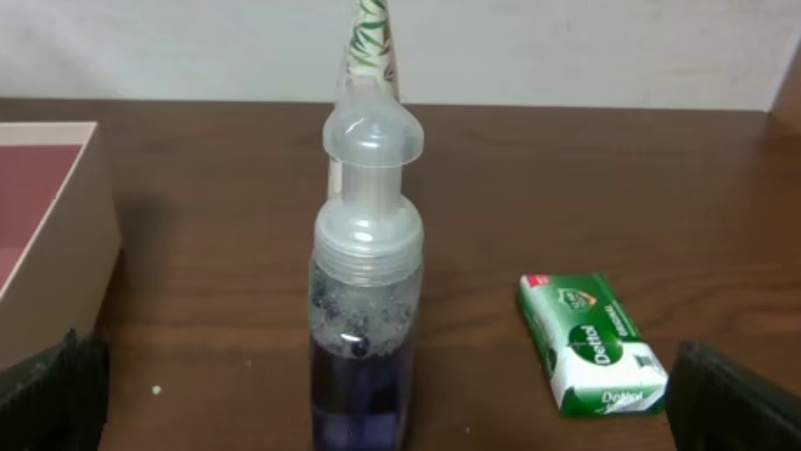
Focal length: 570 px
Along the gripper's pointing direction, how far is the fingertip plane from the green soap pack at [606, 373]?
14.4 cm
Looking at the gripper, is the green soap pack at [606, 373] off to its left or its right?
Right
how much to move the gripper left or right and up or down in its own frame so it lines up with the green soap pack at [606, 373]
Right by 10.9 cm, then down by 13.5 cm
